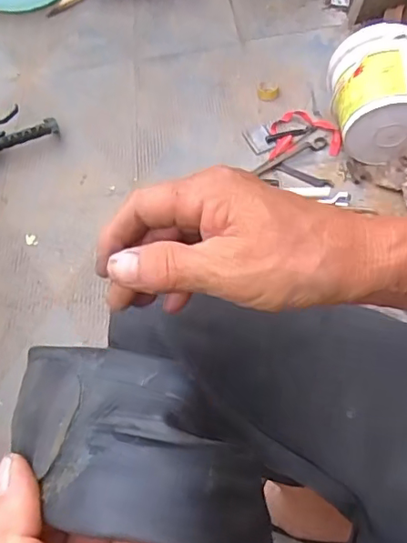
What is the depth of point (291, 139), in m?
1.161
